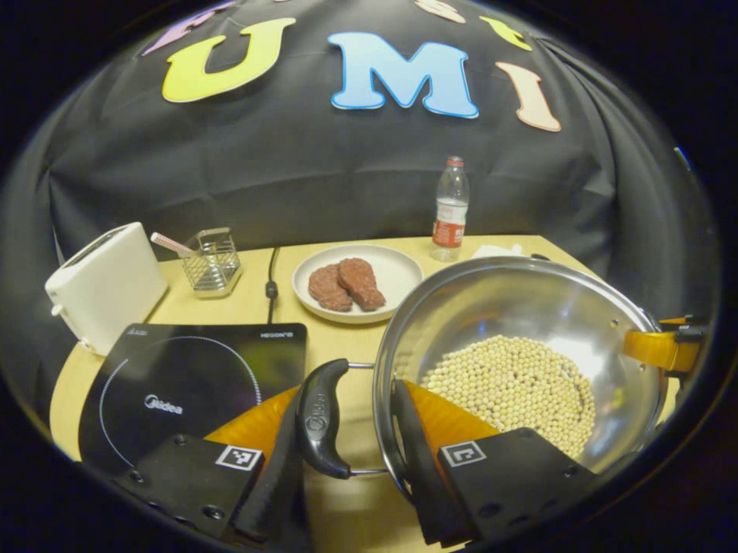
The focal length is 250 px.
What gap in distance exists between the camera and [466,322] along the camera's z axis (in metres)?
0.225

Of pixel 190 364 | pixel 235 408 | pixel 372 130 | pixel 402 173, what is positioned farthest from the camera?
pixel 402 173

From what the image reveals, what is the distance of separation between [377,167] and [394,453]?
561mm

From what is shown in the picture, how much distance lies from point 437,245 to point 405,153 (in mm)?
252

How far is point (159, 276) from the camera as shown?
1.203ft

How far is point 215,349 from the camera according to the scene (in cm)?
21.7

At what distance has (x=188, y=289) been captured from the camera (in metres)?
0.407

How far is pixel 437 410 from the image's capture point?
0.330ft

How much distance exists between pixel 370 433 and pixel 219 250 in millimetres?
450

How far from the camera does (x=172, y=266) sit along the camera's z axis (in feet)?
1.605

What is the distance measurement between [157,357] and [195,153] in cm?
48.8

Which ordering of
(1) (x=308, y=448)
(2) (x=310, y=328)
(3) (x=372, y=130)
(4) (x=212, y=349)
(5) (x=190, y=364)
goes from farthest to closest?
(3) (x=372, y=130)
(2) (x=310, y=328)
(4) (x=212, y=349)
(5) (x=190, y=364)
(1) (x=308, y=448)

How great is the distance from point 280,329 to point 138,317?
0.306m

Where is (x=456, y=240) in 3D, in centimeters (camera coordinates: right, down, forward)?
(17.3, -8.0, 46.1)

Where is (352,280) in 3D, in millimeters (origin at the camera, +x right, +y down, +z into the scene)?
(-27, 8, 396)

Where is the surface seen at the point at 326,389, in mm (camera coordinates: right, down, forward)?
(-22, 69, 118)

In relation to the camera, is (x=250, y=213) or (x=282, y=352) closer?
(x=282, y=352)

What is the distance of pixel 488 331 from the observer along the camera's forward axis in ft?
0.756

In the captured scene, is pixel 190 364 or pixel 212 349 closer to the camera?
pixel 190 364

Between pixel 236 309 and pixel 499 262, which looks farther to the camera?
pixel 236 309

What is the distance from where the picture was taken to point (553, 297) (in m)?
0.218

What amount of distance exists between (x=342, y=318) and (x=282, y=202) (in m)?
0.352

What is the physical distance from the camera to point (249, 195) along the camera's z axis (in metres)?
0.478
